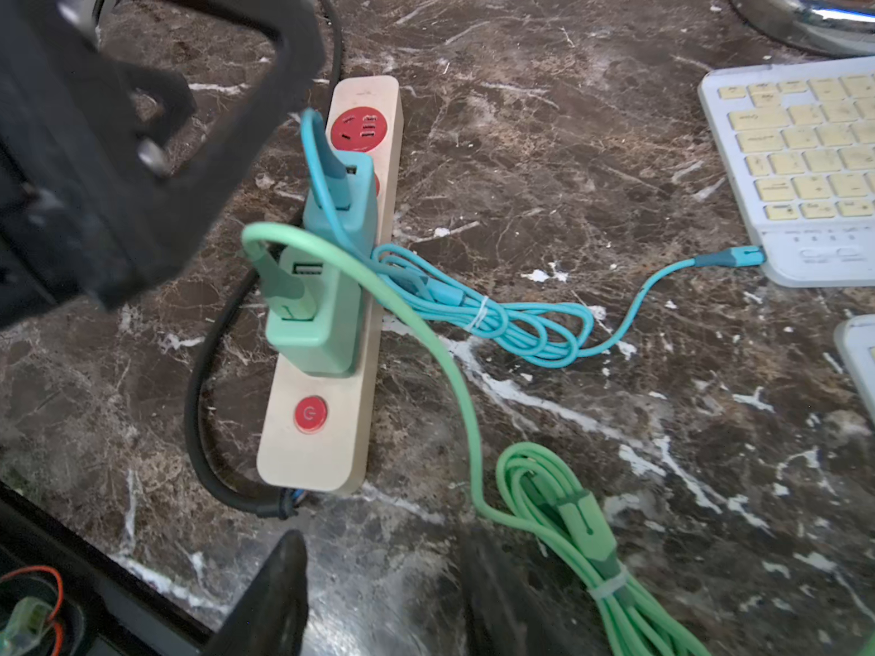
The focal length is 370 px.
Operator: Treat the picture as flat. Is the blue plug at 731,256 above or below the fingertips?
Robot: above
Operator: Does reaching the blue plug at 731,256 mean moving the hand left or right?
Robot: right
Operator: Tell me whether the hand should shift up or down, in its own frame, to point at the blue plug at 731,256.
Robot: up
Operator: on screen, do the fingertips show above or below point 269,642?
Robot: above
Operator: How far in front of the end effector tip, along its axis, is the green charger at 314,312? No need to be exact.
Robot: 6 centimetres
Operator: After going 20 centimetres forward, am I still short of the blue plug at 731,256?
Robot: no
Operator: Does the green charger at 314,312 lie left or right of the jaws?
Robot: left
